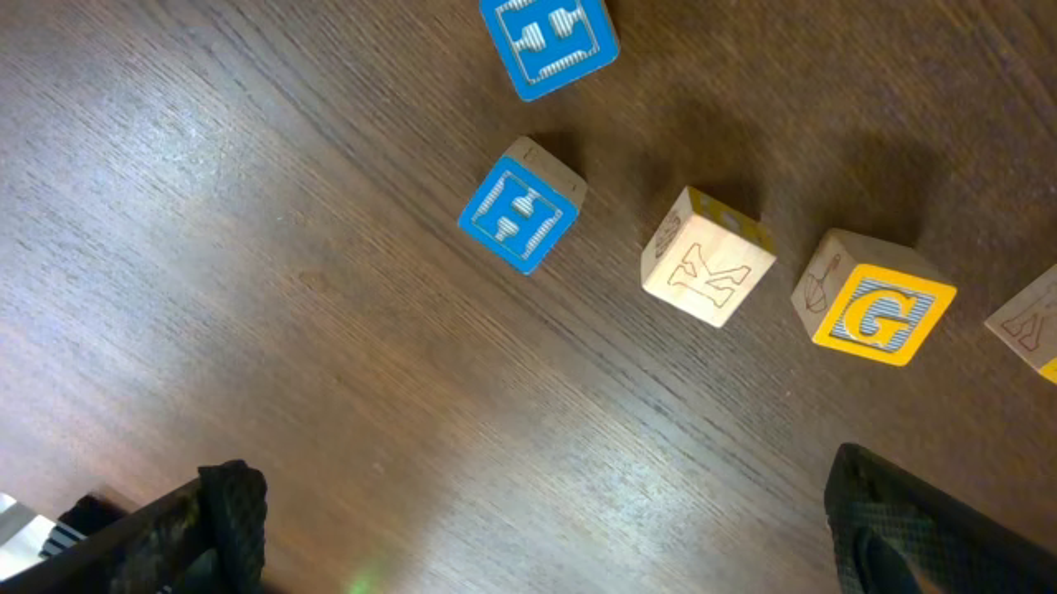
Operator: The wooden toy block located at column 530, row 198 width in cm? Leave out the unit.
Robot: 3.0
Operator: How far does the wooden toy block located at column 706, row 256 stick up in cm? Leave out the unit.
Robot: 3.1
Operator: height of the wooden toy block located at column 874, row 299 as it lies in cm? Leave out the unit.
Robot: 3.1
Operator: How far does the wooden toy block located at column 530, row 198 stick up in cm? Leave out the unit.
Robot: 3.3
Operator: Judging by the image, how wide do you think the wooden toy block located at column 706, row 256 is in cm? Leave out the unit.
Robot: 3.5
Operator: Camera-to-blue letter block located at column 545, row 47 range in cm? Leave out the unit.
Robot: 15.7
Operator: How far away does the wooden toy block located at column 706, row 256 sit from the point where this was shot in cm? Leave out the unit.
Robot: 16.9
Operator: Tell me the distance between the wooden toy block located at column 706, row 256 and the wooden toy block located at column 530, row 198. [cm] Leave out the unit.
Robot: 5.8
